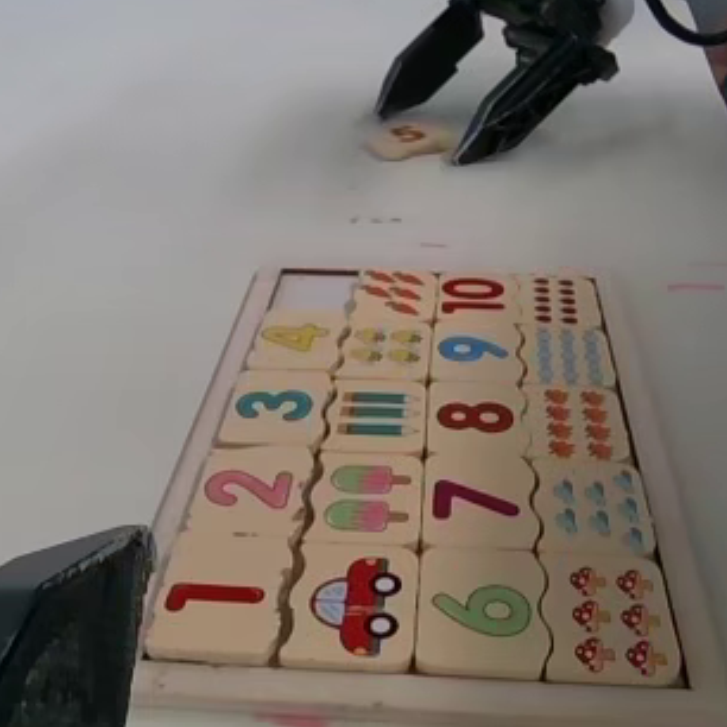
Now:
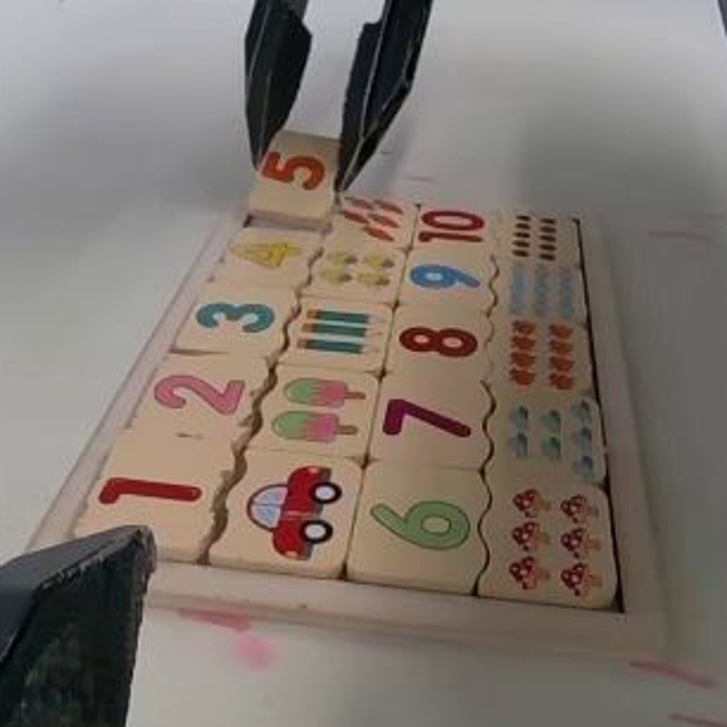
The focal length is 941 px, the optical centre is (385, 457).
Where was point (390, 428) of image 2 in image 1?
[440, 512]
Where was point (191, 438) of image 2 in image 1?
[247, 536]
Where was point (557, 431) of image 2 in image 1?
[602, 503]
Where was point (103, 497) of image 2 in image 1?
[169, 604]
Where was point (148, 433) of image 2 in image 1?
[204, 534]
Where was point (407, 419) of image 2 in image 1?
[455, 501]
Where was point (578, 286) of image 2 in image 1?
[603, 349]
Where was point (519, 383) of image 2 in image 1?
[559, 456]
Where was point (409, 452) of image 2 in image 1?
[462, 536]
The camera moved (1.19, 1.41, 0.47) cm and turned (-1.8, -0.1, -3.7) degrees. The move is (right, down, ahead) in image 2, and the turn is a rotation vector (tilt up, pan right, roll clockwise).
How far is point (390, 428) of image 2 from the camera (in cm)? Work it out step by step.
Match in image 1: (440, 512)
Lens distortion: small
Corrected for the turn = (440, 512) rotated by (1.8, 0.1, 3.7) degrees = (439, 486)
Disparity in y = 486 - 428 = 58 px
Pixels from centre = 486 - 457 = 29 px
Depth = (focal length × move down - pixels from centre × move ahead) / disparity = (941 × 1.41 - 29 × 0.47) / 58 = (1326.81 - 13.63) / 58 = 1313.18 / 58 = 22.6 cm
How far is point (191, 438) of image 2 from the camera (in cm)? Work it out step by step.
Match in image 1: (247, 536)
Lens distortion: small
Corrected for the turn = (247, 536) rotated by (1.8, 0.1, 3.7) degrees = (245, 497)
Disparity in y = 497 - 438 = 59 px
Pixels from centre = 497 - 457 = 40 px
Depth = (focal length × move down - pixels from centre × move ahead) / disparity = (941 × 1.41 - 40 × 0.47) / 59 = (1326.81 - 18.8) / 59 = 1308.01 / 59 = 22.2 cm
